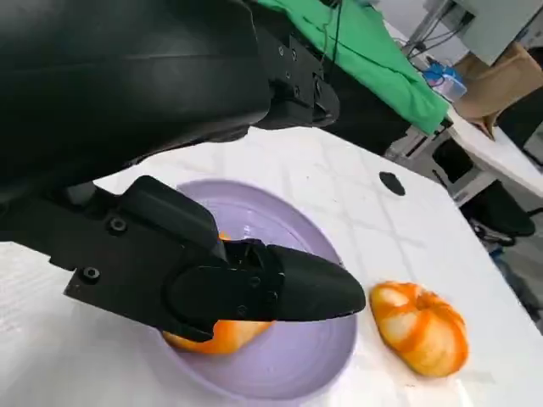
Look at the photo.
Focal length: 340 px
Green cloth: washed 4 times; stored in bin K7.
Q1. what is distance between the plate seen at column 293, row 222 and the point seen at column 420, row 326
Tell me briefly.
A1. Straight line: 15.8 cm.

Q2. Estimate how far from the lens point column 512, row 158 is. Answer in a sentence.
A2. The camera is 104.6 cm from point column 512, row 158.

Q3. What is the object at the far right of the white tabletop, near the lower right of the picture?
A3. It is a rounded orange and cream item that looks like a bread roll.

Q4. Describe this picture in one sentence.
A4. A black robot gripper reaches over a purple plate on a white table, with an orange and cream bread-like item on the plate and another beside it.

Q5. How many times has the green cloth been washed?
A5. The green cloth has been washed 4 times.

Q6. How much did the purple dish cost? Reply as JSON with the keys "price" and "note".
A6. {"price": null, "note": "The photo doesn't show what the dish cost, so I can't tell."}

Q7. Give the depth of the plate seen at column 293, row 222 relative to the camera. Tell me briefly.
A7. 35.0 cm or so.

